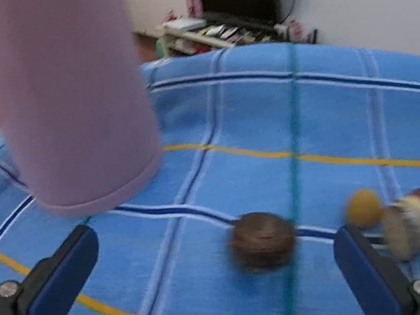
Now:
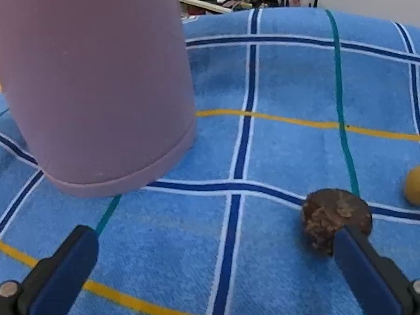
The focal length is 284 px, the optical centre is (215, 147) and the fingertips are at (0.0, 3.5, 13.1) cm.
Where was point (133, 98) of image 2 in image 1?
[95, 136]
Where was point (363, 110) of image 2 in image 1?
[319, 139]
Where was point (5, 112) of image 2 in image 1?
[3, 146]
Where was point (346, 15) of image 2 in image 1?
[310, 47]
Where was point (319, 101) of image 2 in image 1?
[276, 132]
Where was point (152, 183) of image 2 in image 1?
[117, 207]
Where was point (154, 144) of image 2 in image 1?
[117, 174]
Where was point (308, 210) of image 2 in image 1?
[236, 231]
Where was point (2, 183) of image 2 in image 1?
out of view
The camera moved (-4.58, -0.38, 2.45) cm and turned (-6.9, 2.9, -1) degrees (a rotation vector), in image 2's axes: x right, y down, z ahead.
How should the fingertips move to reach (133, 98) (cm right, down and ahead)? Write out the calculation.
Same point in image 1: (95, 136)
Lens distortion: too large to triangulate
Depth by eye ≈ 15.0 cm
Right of the camera ≈ -4.5 cm
Down from the camera ≈ -2.7 cm
From the fingertips = (right, down, depth) − fingertips = (-4.5, -2.7, 15.0) − (0.0, 3.5, 13.1) = (-4.5, -6.2, 1.9) cm
If I closed now, would that point be between the fingertips? no
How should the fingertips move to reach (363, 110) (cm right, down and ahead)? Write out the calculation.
Same point in image 1: (319, 139)
Lens distortion: too large to triangulate
Depth by eye ≈ 21.4 cm
Right of the camera ≈ 12.5 cm
Down from the camera ≈ -3.1 cm
From the fingertips = (right, down, depth) − fingertips = (12.5, -3.1, 21.4) − (0.0, 3.5, 13.1) = (12.5, -6.6, 8.3) cm
If I closed now, would that point be between the fingertips? no
